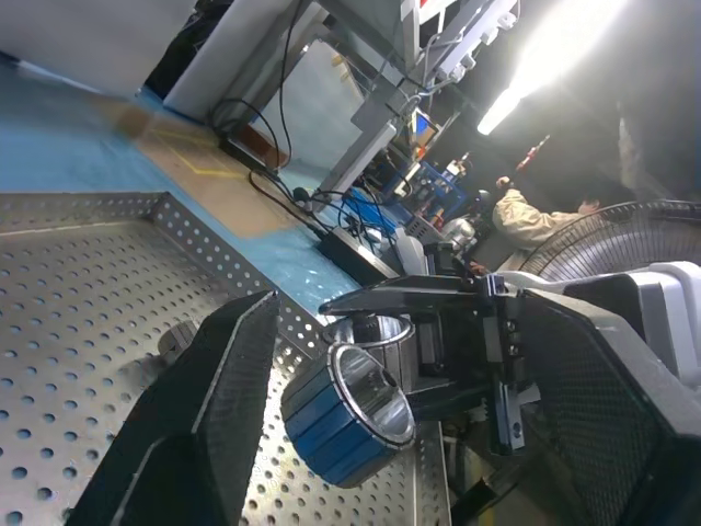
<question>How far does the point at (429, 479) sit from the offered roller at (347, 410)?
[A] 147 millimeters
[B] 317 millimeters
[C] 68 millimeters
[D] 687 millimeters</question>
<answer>B</answer>
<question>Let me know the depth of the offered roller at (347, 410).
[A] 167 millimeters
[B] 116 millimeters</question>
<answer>B</answer>
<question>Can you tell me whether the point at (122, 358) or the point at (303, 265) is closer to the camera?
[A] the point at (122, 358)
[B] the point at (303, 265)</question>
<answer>A</answer>
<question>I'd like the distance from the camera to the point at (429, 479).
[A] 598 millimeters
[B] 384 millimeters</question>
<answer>B</answer>
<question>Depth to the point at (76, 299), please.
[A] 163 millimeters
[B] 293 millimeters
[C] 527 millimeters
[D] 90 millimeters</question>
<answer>B</answer>
